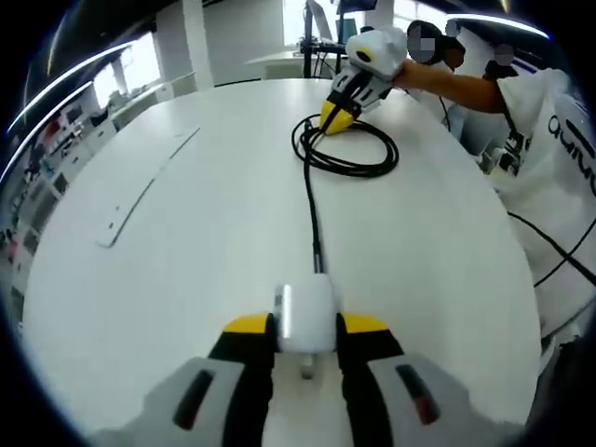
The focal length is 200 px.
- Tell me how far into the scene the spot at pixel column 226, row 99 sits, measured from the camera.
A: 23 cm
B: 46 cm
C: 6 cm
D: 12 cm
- B: 46 cm
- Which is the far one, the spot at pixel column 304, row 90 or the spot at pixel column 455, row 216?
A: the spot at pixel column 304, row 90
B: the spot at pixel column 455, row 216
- A: the spot at pixel column 304, row 90
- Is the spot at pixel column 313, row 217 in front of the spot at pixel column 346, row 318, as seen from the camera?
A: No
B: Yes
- A: No
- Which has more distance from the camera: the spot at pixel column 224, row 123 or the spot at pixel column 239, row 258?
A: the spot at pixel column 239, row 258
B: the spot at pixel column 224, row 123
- B: the spot at pixel column 224, row 123
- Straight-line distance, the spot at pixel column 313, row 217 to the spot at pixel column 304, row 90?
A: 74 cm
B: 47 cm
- B: 47 cm
